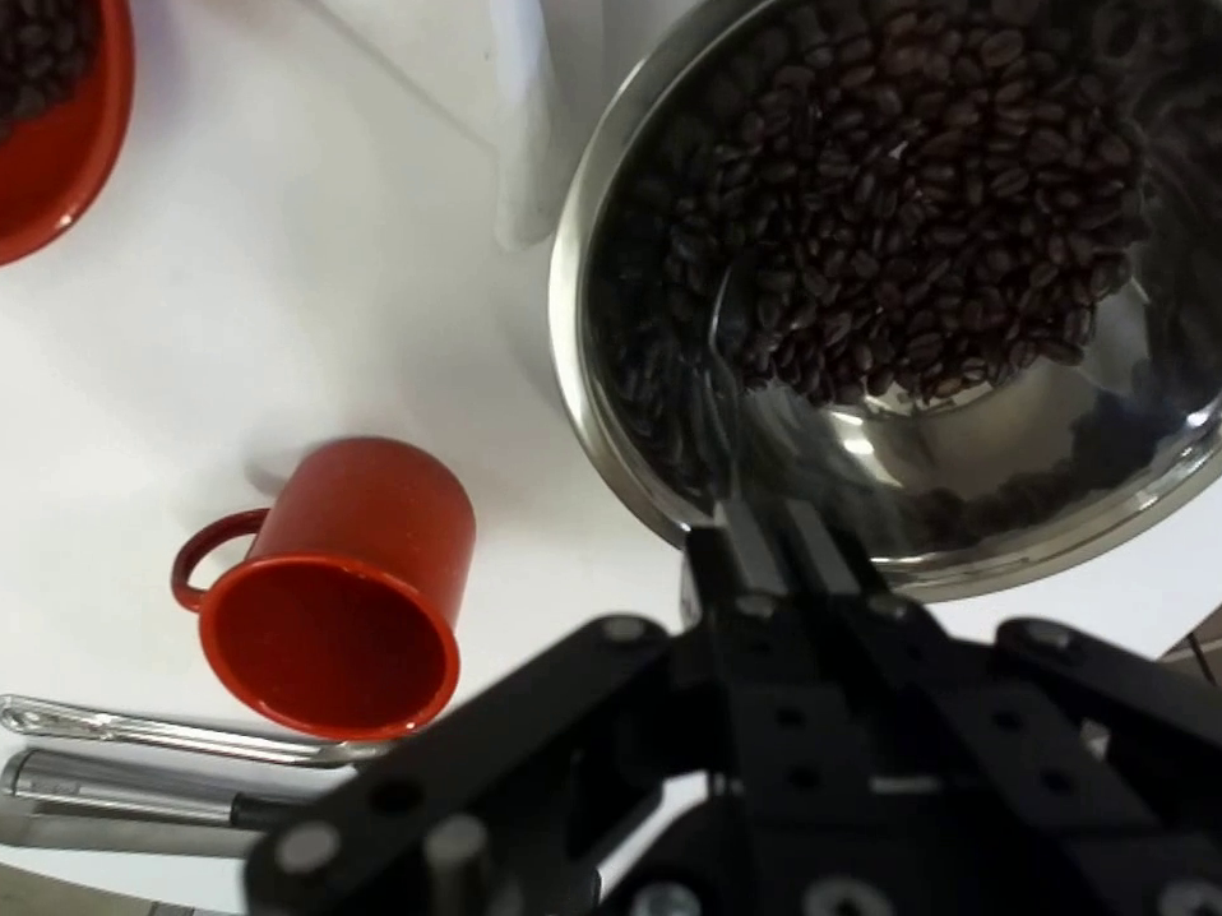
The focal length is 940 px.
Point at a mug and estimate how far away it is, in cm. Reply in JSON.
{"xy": [380, 503], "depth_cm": 33.0}
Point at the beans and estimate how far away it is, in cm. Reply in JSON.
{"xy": [922, 206], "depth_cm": 28.0}
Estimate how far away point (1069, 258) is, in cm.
27.7
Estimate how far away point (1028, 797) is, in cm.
8.7
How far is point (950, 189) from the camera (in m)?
0.276
